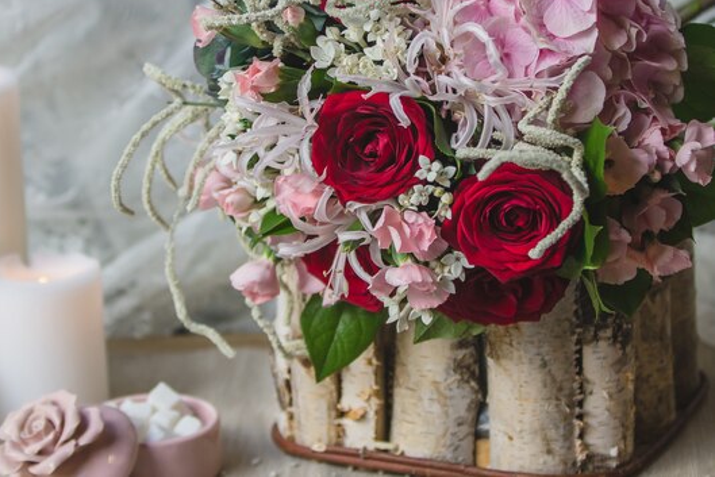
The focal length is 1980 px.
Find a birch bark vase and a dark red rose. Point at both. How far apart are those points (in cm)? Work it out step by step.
Birch bark vase: pixel (534, 393), depth ≈ 99.5 cm
Dark red rose: pixel (510, 220), depth ≈ 91.4 cm
Gap across the image ≈ 9.1 cm
Depth gap = 99.5 - 91.4 = 8.1 cm
Straight-line distance = √(gap across the image² + depth gap²) = √(9.1² + 8.1²) = 12.2 cm
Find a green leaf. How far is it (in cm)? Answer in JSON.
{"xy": [337, 334], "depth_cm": 99.9}
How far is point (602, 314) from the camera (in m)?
0.991
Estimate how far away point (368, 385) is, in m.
1.034
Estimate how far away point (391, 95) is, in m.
0.915
